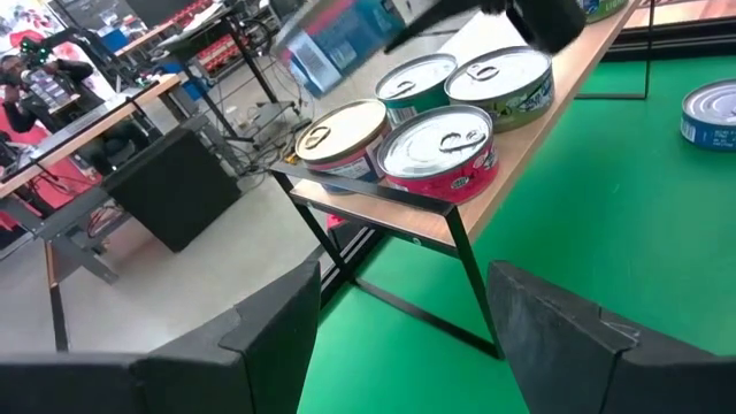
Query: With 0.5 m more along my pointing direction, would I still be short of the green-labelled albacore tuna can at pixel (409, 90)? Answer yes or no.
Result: No.
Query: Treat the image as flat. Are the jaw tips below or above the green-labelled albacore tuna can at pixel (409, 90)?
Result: Below.
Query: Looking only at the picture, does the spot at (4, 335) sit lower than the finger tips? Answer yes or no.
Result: Yes.
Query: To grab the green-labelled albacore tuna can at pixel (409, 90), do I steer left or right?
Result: right
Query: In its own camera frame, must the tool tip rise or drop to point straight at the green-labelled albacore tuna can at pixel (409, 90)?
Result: up
